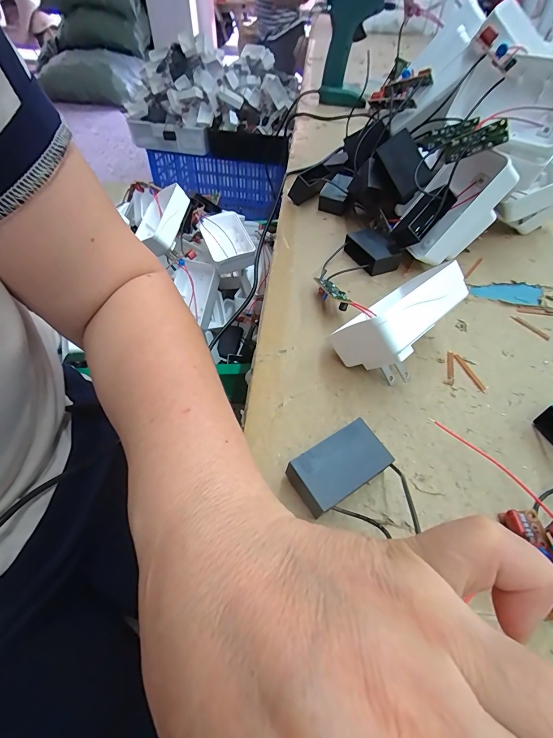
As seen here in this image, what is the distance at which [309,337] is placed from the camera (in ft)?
0.841

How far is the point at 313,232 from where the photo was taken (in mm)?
366

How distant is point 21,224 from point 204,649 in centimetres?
19.7

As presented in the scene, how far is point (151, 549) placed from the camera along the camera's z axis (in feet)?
0.367

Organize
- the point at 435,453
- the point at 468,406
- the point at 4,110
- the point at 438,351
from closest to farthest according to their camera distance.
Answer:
the point at 4,110 < the point at 435,453 < the point at 468,406 < the point at 438,351

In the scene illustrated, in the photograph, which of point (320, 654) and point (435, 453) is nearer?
point (320, 654)

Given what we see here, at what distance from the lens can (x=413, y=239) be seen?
288 millimetres

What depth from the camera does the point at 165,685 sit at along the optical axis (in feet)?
0.278

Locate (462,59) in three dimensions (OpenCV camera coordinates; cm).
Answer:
(16.8, -28.0, 31.4)

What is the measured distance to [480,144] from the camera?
26.2 cm

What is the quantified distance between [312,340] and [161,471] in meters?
0.156

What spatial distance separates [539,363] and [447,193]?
148 millimetres

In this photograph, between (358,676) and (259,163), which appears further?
(259,163)

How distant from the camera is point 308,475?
169 mm

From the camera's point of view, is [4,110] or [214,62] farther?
[214,62]

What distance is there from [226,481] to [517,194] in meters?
0.366

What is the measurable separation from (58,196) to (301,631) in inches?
8.37

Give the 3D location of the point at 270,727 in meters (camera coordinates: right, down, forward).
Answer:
(-0.001, 0.072, 0.070)

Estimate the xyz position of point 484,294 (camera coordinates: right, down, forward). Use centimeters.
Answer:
(17.8, -6.3, 29.6)

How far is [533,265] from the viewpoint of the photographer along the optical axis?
1.056 feet

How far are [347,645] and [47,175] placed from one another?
221mm

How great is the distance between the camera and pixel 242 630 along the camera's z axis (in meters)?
0.085

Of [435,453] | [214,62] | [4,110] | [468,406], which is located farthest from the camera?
[214,62]
